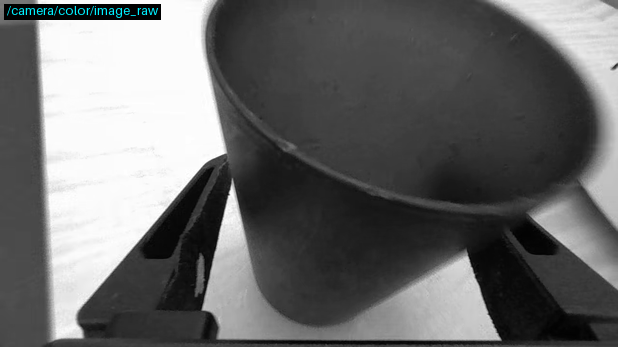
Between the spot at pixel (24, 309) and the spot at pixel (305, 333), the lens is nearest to the spot at pixel (305, 333).
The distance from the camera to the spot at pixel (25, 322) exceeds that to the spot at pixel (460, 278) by 203 mm.
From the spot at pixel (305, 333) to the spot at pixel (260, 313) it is 21 mm.
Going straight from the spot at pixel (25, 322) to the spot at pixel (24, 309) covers 17 mm.
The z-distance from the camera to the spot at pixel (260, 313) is 135 mm.
